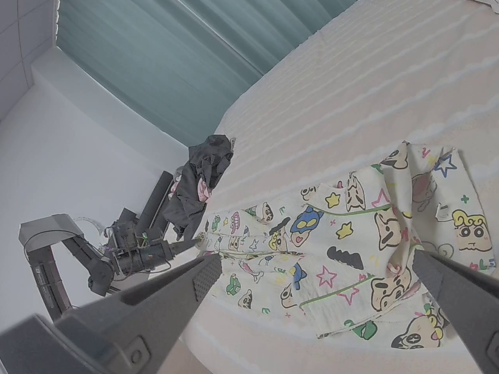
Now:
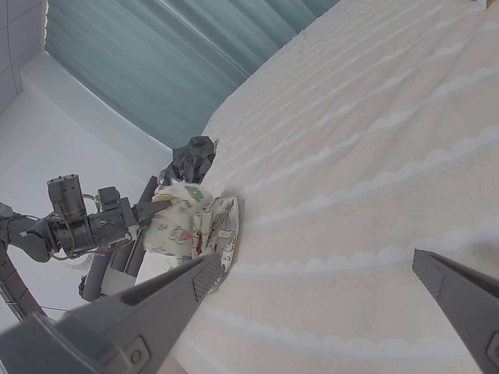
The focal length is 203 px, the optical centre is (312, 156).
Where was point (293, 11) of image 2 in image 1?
[309, 10]
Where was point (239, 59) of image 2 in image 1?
[254, 57]
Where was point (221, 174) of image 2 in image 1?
[241, 174]
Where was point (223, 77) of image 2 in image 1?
[237, 75]
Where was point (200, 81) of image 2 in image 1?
[213, 79]
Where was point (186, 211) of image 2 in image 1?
moved
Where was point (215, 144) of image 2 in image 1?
[232, 142]
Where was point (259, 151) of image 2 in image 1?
[283, 153]
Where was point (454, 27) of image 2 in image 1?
[483, 40]
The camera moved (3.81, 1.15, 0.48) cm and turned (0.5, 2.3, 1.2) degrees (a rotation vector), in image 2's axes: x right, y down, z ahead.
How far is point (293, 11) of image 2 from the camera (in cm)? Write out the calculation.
Same point in image 1: (309, 10)
Lens distortion: too large to triangulate
Depth by eye ≈ 123.1 cm
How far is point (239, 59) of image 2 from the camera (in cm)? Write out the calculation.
Same point in image 1: (254, 57)
Lens distortion: too large to triangulate
Depth by eye ≈ 151.6 cm
